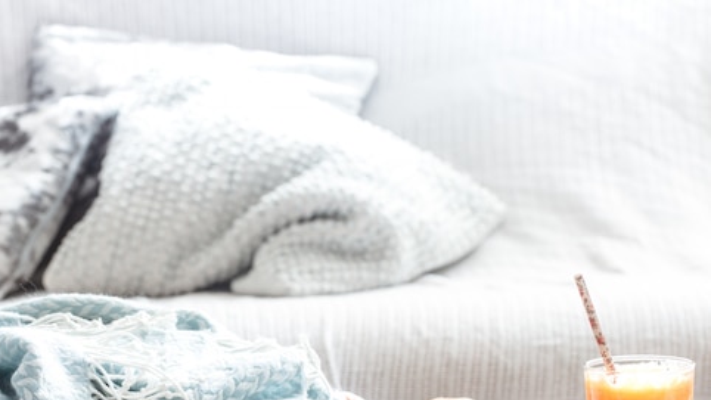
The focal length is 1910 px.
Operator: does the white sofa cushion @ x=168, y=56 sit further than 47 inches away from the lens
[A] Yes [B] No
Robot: [A]
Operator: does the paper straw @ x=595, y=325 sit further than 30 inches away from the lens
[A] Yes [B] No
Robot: [A]
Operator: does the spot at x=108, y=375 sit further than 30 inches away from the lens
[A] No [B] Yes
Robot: [B]
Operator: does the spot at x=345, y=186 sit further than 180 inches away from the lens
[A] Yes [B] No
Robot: [B]
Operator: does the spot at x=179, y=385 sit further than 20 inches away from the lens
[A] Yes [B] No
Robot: [A]
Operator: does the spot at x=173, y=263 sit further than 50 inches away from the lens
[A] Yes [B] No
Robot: [A]
